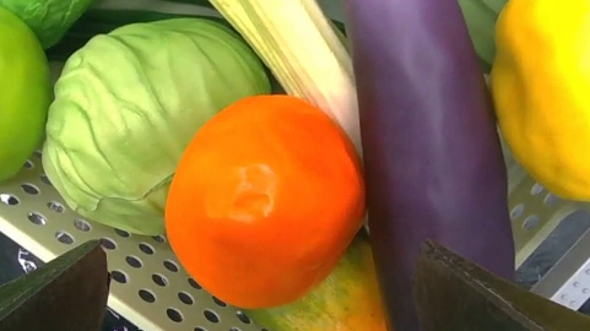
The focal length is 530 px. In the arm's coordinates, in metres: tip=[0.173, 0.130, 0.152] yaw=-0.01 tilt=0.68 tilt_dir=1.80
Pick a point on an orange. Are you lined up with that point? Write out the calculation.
Orange: pixel (266, 197)
Where the gripper would land, going straight down: (268, 235)
Error right in the image ≈ 0.000 m
Error up in the image ≈ 0.012 m
Image right, in the arm's axes = (cos(yaw), sin(yaw)) = (cos(-0.01), sin(-0.01)) = (1.000, -0.010)
Image up, in the arm's axes = (-sin(yaw), cos(yaw)) = (0.010, 1.000)
Move = error right × image right + error up × image up = 0.000 × (1.000, -0.010) + 0.012 × (0.010, 1.000) = (0.000, 0.012) m
Target = tip + move = (0.173, 0.130) + (0.000, 0.012) = (0.173, 0.142) m
Length of the move = √(0.000² + 0.012²) = 0.012 m
Lined up (within 0.02 m)? 0.012 < 0.02, so yes
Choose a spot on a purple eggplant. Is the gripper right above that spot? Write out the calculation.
Purple eggplant: pixel (420, 117)
Where the gripper would land, going straight down: (268, 235)
Error right in the image ≈ 0.045 m
Error up in the image ≈ 0.035 m
Image right, in the arm's axes = (cos(yaw), sin(yaw)) = (cos(-0.01), sin(-0.01)) = (1.000, -0.010)
Image up, in the arm's axes = (-sin(yaw), cos(yaw)) = (0.010, 1.000)
Move = error right × image right + error up × image up = 0.045 × (1.000, -0.010) + 0.035 × (0.010, 1.000) = (0.045, 0.035) m
Target = tip + move = (0.173, 0.130) + (0.045, 0.035) = (0.218, 0.165) m
Length of the move = √(0.045² + 0.035²) = 0.057 m
Lined up (within 0.02 m)? 0.057 ≥ 0.02, so no
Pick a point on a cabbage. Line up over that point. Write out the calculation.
Cabbage: pixel (137, 117)
Where the gripper would land, going straight down: (268, 235)
Error right in the image ≈ -0.048 m
Error up in the image ≈ 0.034 m
Image right, in the arm's axes = (cos(yaw), sin(yaw)) = (cos(-0.01), sin(-0.01)) = (1.000, -0.010)
Image up, in the arm's axes = (-sin(yaw), cos(yaw)) = (0.010, 1.000)
Move = error right × image right + error up × image up = -0.048 × (1.000, -0.010) + 0.034 × (0.010, 1.000) = (-0.048, 0.034) m
Target = tip + move = (0.173, 0.130) + (-0.048, 0.034) = (0.125, 0.164) m
Length of the move = √((-0.048)² + 0.034²) = 0.059 m
Lined up already (within 0.02 m)? 0.059 ≥ 0.02, so no
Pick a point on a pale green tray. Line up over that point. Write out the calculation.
Pale green tray: pixel (150, 278)
Where the gripper would land, going straight down: (268, 235)
Error right in the image ≈ -0.065 m
Error up in the image ≈ -0.044 m
Image right, in the arm's axes = (cos(yaw), sin(yaw)) = (cos(-0.01), sin(-0.01)) = (1.000, -0.010)
Image up, in the arm's axes = (-sin(yaw), cos(yaw)) = (0.010, 1.000)
Move = error right × image right + error up × image up = -0.065 × (1.000, -0.010) + (-0.044) × (0.010, 1.000) = (-0.065, -0.043) m
Target = tip + move = (0.173, 0.130) + (-0.065, -0.043) = (0.108, 0.087) m
Length of the move = √((-0.065)² + (-0.043)²) = 0.078 m
Lined up already (within 0.02 m)? 0.078 ≥ 0.02, so no
